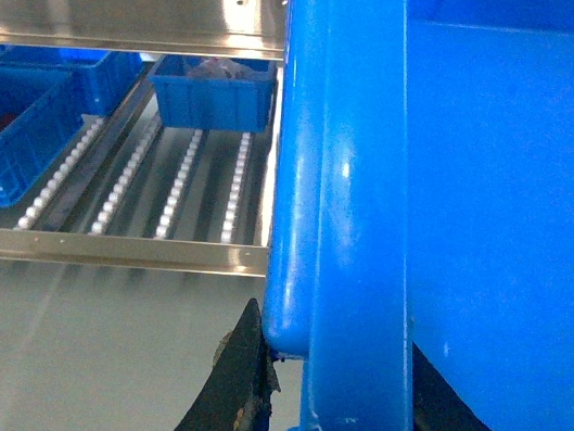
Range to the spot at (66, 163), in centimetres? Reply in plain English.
In this image, the depth of the spot at (66, 163) is roughly 115.2 cm.

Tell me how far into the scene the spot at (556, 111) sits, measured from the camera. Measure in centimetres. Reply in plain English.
The range from the camera to the spot at (556, 111) is 25.4 cm.

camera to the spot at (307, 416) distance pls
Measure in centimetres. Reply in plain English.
The z-distance from the camera to the spot at (307, 416) is 6.2 cm.

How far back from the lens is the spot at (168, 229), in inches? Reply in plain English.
The distance from the camera to the spot at (168, 229) is 39.7 in.

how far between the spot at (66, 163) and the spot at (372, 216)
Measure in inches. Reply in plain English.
Measured in 3D, the distance from the spot at (66, 163) to the spot at (372, 216) is 49.1 in.

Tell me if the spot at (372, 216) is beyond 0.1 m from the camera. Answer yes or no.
No

